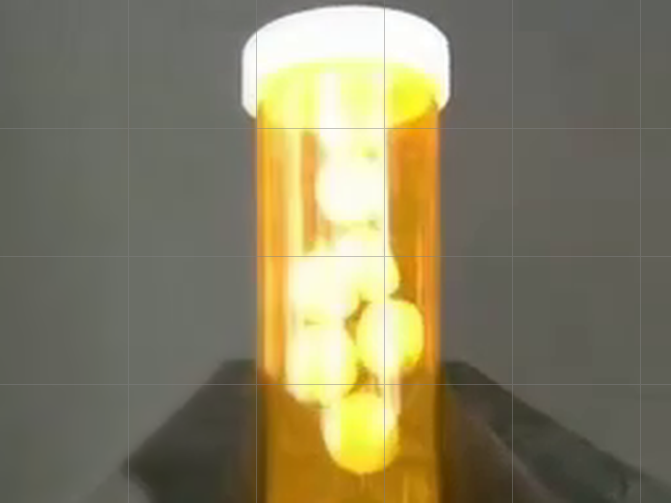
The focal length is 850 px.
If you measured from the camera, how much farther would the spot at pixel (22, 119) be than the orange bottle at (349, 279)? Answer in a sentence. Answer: It's 15.0 centimeters deeper.
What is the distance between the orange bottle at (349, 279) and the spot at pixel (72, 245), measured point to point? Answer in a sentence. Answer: It's about 16.5 centimeters.
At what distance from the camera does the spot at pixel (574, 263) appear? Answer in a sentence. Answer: It's roughly 22.1 centimeters from the lens.
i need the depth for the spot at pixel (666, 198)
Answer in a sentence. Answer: It's 21.9 centimeters away.
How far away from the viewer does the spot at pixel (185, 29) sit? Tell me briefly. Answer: 24.0 centimeters or so.
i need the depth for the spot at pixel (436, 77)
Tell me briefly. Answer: Around 10.4 centimeters.
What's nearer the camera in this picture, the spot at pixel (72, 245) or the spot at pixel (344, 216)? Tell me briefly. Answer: the spot at pixel (344, 216)
